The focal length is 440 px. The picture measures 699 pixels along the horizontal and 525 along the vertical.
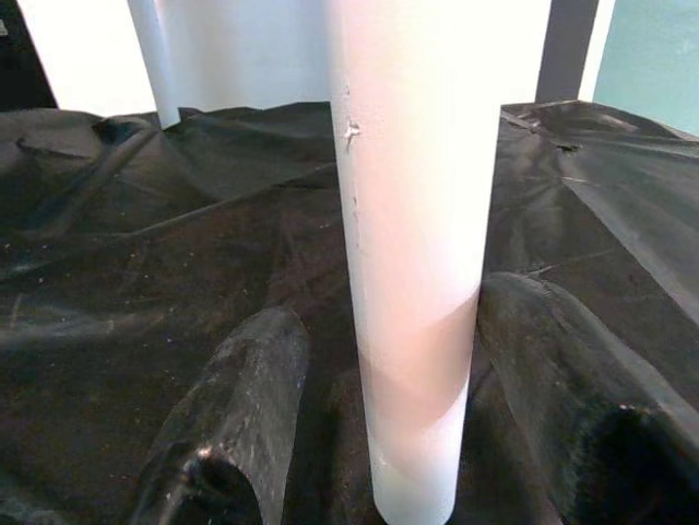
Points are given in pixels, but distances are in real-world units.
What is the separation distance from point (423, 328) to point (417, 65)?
0.162 ft

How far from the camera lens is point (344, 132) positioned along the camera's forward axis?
0.249ft

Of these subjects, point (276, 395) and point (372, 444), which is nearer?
point (276, 395)

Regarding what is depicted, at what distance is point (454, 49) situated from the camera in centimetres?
6.8

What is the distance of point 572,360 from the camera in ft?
0.21

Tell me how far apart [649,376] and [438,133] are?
47 mm

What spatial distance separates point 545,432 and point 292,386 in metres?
0.04

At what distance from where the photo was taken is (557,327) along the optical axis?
0.07m

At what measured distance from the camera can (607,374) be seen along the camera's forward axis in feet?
0.20

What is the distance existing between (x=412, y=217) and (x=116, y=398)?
0.13m

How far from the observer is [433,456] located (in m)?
0.10

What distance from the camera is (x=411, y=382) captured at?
96 mm

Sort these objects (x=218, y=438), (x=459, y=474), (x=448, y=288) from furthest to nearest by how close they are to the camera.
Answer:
(x=459, y=474), (x=448, y=288), (x=218, y=438)

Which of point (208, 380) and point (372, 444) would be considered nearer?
point (208, 380)

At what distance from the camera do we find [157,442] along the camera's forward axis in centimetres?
6.1

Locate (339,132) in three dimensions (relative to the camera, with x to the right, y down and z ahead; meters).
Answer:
(-0.002, -0.022, 0.078)

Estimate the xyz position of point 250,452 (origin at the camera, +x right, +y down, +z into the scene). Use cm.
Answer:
(-1.4, 2.8, 6.3)

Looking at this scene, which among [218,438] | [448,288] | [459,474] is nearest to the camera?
[218,438]

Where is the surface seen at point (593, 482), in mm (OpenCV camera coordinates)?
(33, 31, 60)

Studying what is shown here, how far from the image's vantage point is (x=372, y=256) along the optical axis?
0.08 m

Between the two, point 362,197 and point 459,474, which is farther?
point 459,474

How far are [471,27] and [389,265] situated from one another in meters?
0.04
